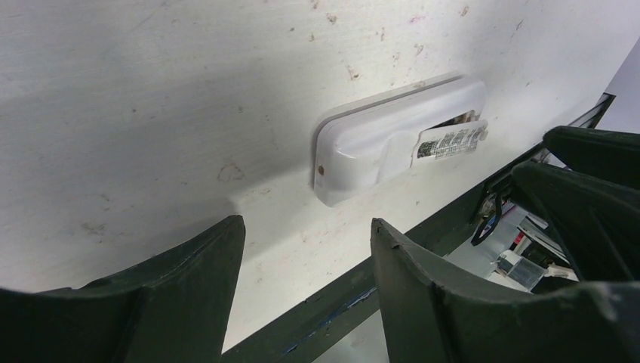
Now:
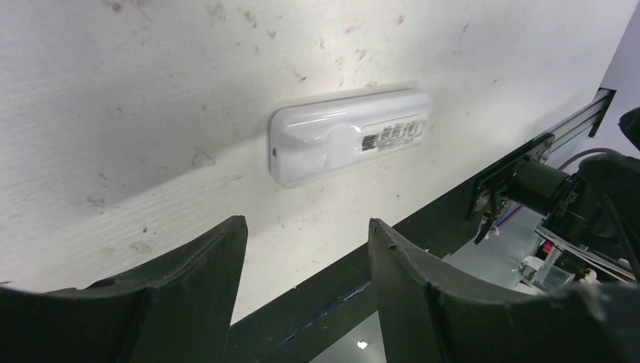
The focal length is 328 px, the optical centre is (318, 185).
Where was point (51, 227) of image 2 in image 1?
[31, 264]
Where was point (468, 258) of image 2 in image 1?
[460, 256]
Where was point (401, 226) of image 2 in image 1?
[413, 231]
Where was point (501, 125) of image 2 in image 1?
[520, 129]
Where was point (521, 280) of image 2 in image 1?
[495, 271]
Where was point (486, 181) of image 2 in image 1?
[495, 185]
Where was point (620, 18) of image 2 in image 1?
out of view
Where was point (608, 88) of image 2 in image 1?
[609, 93]
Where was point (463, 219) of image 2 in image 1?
[466, 222]
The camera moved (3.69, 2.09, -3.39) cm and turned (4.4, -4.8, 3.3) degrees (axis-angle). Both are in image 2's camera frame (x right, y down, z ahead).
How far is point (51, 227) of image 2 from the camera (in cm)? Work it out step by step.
Match in image 1: (31, 264)
Lens distortion: small
Without the rotation = (31, 264) rotated by (-4.4, 4.8, -3.3) degrees = (76, 300)
Disparity in y = 300 − 227 = 73 px
Pixels from centre = 300 − 185 = 115 px
Depth = (focal length × move down − pixels from centre × move ahead) ÷ disparity = (328 × 2.09 − 115 × (-3.39)) ÷ 73 = (685.52 − (-389.85)) ÷ 73 = 1075.37 ÷ 73 = 14.7 cm
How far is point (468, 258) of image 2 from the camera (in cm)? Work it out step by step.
Match in image 1: (460, 256)
Lens distortion: small
Without the rotation = (460, 256) rotated by (-4.4, 4.8, -3.3) degrees = (502, 277)
Disparity in x = 502 − 468 = 34 px
Pixels from centre = 502 − 318 = 184 px
Depth = (focal length × move right − pixels from centre × move ahead) ÷ disparity = (328 × 3.69 − 184 × (-3.39)) ÷ 34 = (1210.32 − (-623.76)) ÷ 34 = 1834.08 ÷ 34 = 53.9 cm
